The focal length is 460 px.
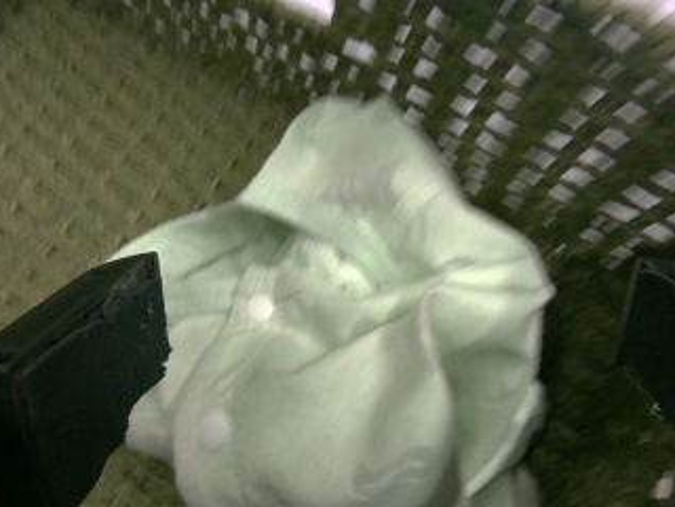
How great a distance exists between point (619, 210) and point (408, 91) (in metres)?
0.079

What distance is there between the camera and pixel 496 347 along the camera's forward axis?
12.8 cm

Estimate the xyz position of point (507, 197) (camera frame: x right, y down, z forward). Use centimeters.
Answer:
(6.6, -2.2, 17.6)

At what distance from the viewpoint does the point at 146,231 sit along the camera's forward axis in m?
0.207

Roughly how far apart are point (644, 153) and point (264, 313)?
0.391 feet

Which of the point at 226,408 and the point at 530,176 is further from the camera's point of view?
the point at 530,176

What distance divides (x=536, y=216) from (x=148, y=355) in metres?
0.149

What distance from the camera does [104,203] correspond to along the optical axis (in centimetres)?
21.2

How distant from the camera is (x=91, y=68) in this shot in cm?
23.3

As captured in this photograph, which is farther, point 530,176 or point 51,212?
point 51,212

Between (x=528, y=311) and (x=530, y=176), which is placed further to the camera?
(x=530, y=176)

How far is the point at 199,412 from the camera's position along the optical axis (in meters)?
0.128

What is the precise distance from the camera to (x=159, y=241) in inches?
6.70

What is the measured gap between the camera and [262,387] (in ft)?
0.407

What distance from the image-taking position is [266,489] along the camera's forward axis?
4.48 inches

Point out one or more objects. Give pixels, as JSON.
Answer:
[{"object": "pale green shirt", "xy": [344, 341]}]

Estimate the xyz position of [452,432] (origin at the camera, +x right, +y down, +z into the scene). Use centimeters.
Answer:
(2.7, 4.2, 10.8)
